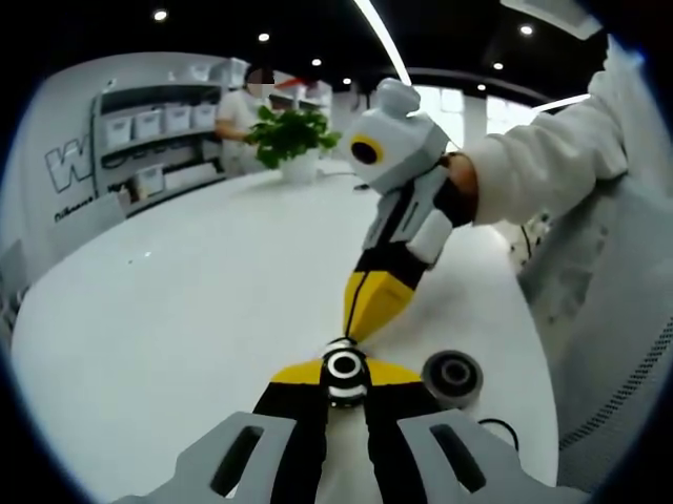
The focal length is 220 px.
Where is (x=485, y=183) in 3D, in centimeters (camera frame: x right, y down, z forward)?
(11.7, -6.1, 14.9)

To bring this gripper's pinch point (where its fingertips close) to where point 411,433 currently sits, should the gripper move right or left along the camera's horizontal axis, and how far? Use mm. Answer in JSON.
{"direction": "right", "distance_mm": 18}

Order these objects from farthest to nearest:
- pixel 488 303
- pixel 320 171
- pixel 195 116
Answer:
pixel 195 116
pixel 320 171
pixel 488 303

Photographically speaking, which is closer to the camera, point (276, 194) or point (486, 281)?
point (486, 281)

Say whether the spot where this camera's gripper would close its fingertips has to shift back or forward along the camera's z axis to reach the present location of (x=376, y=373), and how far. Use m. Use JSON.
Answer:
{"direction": "back", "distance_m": 0.022}

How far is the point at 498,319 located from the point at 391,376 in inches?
5.84

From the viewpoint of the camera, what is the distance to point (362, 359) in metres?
0.11

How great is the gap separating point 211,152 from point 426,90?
456.5cm

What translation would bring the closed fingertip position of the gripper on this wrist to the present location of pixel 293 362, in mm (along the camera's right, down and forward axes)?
(-37, 15, 28)

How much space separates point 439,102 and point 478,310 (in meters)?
5.45

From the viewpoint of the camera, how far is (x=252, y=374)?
0.432 feet

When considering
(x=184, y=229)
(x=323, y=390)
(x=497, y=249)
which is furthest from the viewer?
(x=184, y=229)

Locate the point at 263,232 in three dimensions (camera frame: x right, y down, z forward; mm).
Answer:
(-132, -43, 361)

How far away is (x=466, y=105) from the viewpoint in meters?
3.58

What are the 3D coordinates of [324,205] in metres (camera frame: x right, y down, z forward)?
(-0.039, -0.119, 0.494)

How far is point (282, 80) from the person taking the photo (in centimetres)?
293.5

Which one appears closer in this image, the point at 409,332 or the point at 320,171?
the point at 409,332

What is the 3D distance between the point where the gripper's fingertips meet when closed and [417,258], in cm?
7.4

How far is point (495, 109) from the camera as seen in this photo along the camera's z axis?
3.32 metres

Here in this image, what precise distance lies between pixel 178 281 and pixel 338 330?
0.21m

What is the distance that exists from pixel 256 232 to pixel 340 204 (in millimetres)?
213

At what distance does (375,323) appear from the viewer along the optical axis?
135 millimetres

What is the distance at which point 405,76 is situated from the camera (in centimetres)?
333.8

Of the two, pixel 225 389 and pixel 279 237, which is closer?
pixel 225 389

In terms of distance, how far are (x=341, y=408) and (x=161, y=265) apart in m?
0.33

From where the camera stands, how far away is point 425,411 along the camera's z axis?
63 mm

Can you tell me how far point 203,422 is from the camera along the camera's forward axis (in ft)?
0.30
